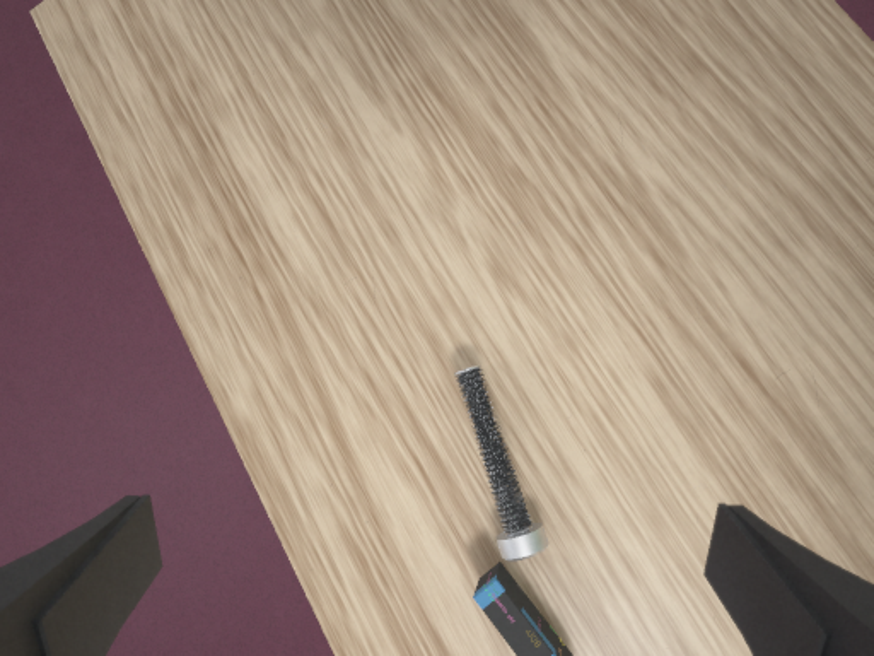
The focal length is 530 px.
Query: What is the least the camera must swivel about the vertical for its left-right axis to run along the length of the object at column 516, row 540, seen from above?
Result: 73 deg
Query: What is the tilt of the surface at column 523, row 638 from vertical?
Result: 90 deg
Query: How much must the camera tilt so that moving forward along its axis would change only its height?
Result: 13 deg
